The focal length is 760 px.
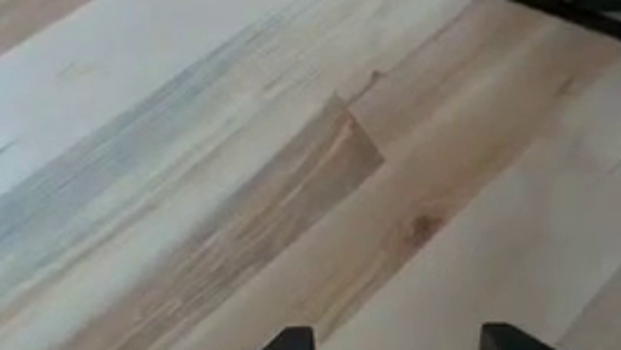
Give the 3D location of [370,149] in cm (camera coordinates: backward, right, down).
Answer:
(-36.3, 2.9, -1.2)

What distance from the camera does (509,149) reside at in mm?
399

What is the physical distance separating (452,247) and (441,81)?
0.084 m

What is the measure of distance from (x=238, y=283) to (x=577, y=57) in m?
0.236

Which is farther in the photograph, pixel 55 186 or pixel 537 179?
pixel 537 179

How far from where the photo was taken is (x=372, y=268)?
1.160 ft

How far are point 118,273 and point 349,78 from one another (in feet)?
0.461

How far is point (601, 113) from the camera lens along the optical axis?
43.0 cm

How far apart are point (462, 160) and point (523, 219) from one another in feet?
0.155

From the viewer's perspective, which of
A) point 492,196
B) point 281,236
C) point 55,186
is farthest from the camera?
point 492,196

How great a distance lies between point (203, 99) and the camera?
332 mm

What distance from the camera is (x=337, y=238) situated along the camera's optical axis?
348mm

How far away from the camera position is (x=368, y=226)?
1.168 ft

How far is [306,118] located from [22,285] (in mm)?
142

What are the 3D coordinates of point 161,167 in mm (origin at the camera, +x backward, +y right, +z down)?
(-320, -62, -2)

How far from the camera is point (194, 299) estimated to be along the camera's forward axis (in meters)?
0.316

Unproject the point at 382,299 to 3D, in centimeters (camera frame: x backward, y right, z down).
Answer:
(-35.3, 3.4, 5.9)

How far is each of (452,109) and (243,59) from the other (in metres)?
0.112

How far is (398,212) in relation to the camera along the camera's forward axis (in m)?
0.364

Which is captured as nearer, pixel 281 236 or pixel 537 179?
pixel 281 236

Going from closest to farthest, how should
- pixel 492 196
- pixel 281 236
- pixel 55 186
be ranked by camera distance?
pixel 55 186 → pixel 281 236 → pixel 492 196

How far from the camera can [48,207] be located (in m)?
0.298
